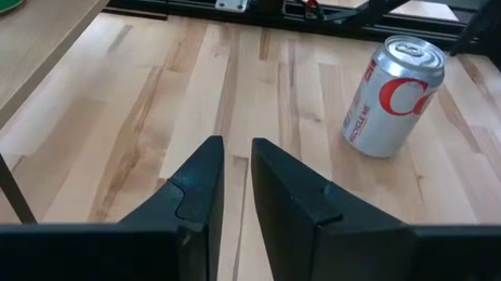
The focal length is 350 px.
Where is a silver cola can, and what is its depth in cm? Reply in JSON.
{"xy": [404, 75], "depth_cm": 31.3}
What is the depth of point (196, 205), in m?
0.06
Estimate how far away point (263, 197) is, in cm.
9.0
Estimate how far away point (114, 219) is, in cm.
31.2
